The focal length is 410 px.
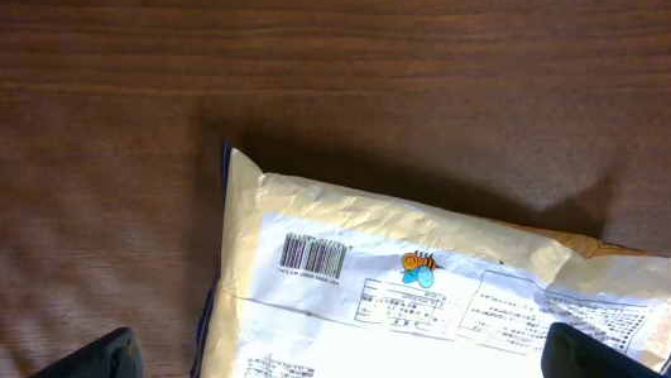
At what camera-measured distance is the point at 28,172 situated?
7.45 inches

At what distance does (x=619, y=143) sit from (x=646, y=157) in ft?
0.05

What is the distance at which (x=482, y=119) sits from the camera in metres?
0.18

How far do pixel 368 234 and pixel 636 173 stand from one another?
13.7 centimetres

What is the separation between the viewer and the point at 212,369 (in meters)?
0.18

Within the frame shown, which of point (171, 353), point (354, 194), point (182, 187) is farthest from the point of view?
point (171, 353)

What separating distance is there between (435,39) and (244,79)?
0.08 metres

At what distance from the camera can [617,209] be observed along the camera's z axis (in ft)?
0.65

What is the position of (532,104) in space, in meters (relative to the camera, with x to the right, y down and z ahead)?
(0.089, -0.038, 0.183)

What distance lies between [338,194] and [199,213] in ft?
0.24

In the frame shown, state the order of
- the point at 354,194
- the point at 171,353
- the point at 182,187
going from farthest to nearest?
the point at 171,353 > the point at 182,187 > the point at 354,194

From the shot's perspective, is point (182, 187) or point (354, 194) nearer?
point (354, 194)

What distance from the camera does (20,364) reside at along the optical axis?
0.719 feet

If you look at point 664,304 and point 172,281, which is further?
point 172,281

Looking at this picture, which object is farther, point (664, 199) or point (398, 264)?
point (664, 199)

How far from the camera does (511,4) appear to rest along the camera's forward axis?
0.561 ft

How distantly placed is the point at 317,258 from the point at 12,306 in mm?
167

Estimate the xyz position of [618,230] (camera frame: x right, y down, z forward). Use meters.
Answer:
(0.143, 0.021, 0.201)

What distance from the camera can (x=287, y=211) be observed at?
160mm

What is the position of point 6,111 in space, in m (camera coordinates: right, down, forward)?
(-0.143, -0.033, 0.181)

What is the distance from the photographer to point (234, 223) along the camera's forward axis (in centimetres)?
16.2

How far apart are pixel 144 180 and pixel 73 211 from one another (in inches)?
1.52

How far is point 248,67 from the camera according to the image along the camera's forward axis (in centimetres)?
17.7
